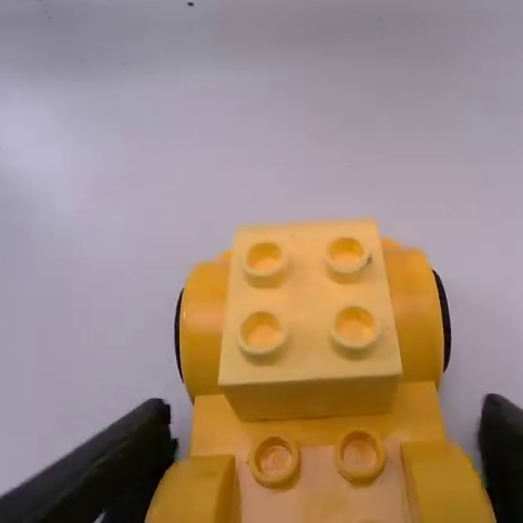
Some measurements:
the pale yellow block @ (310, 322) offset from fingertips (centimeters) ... 0.3 to the left, 2.9 up and 0.5 back
